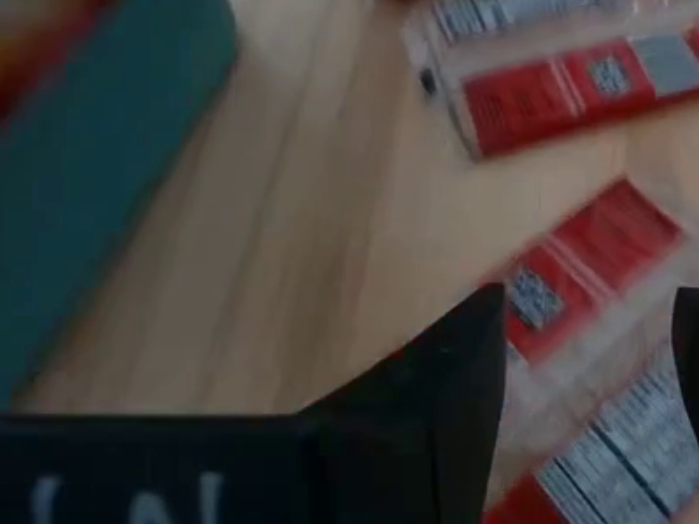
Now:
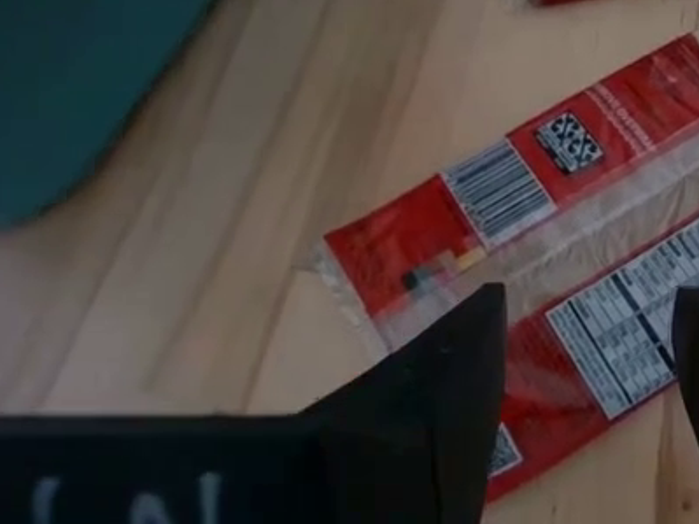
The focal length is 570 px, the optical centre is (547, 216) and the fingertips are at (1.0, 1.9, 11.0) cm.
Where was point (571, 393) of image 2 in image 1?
out of view
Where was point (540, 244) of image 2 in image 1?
[521, 403]
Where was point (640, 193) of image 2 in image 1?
[606, 337]
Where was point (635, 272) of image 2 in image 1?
[612, 417]
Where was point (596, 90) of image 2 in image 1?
[550, 242]
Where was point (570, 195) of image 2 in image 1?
[540, 349]
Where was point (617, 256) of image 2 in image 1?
[594, 404]
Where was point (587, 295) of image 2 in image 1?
[571, 449]
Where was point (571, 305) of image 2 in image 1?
[558, 462]
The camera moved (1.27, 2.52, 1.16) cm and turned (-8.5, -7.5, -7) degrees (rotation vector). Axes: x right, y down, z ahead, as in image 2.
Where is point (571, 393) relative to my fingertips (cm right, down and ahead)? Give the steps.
In image 1: out of view, so can't triangulate
Depth ≈ 17.1 cm
Right of the camera = (x - centre x) * depth / focal length = (571 - 547) * 17.1 / 570 = 0.7 cm
Down from the camera = (y - centre y) * depth / focal length = (393 - 216) * 17.1 / 570 = 5.3 cm
Offset = (right, down, depth) - fingertips = (0.7, 5.3, 17.1) - (1.0, 1.9, 11.0) = (-0.3, 3.4, 6.1) cm
Between the fingers? no
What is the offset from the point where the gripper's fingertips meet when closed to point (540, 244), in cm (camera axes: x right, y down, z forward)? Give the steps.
In image 1: (521, 403)
Lens distortion: small
Without the rotation = (521, 403) rotated by (8.5, 7.5, 7) degrees = (579, 313)
Shift in y = 313 - 244 = 69 px
Pixels from centre = 313 - 216 = 97 px
Depth = (focal length * move down - pixels from centre * move ahead) / shift = (570 * 2.52 - 97 * 1.16) / 69 = (1436.4 - 112.52) / 69 = 1323.88 / 69 = 19.2 cm
Right of the camera = (x - centre x) * depth / focal length = (540 - 547) * 19.2 / 570 = -0.2 cm
Down from the camera = (y - centre y) * depth / focal length = (244 - 216) * 19.2 / 570 = 0.9 cm
Offset = (right, down, depth) - fingertips = (-0.2, 0.9, 19.2) - (1.0, 1.9, 11.0) = (-1.2, -1.0, 8.2) cm
Between the fingers? no
